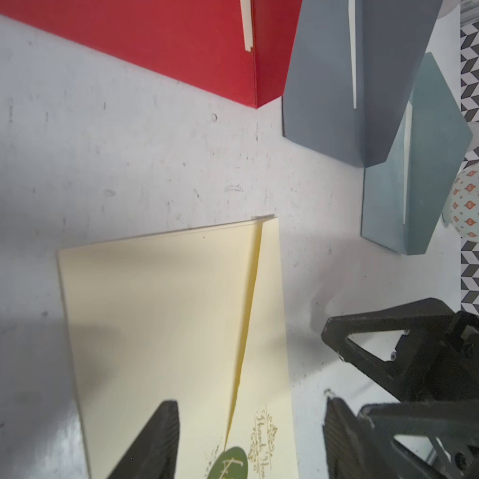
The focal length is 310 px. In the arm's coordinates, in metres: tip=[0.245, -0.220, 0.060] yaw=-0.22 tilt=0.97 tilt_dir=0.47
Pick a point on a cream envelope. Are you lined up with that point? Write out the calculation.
Cream envelope: pixel (174, 304)
Spot straight below the gripper: (157, 372)
Error right in the image ≈ 0.008 m
Error up in the image ≈ 0.024 m
Image right, in the arm's axes = (cos(yaw), sin(yaw)) = (cos(-0.22), sin(-0.22)) = (0.976, -0.218)
Image up, in the arm's axes = (-sin(yaw), cos(yaw)) = (0.218, 0.976)
Move = error right · image right + error up · image up = 0.008 · (0.976, -0.218) + 0.024 · (0.218, 0.976) = (0.013, 0.022) m
Target = tip + move = (0.245, -0.220) + (0.013, 0.022) = (0.258, -0.198) m
Length of the move = √(0.013² + 0.022²) = 0.026 m
Lined up (within 0.02 m)? 0.026 ≥ 0.02, so no
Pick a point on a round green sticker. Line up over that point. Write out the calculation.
Round green sticker: pixel (227, 465)
Spot straight below the gripper: (157, 372)
Error right in the image ≈ 0.041 m
Error up in the image ≈ -0.051 m
Image right, in the arm's axes = (cos(yaw), sin(yaw)) = (cos(-0.22), sin(-0.22)) = (0.976, -0.218)
Image up, in the arm's axes = (-sin(yaw), cos(yaw)) = (0.218, 0.976)
Move = error right · image right + error up · image up = 0.041 · (0.976, -0.218) + (-0.051) · (0.218, 0.976) = (0.029, -0.059) m
Target = tip + move = (0.245, -0.220) + (0.029, -0.059) = (0.274, -0.279) m
Length of the move = √(0.029² + (-0.059)²) = 0.066 m
Lined up before the move (within 0.02 m)? 0.066 ≥ 0.02, so no
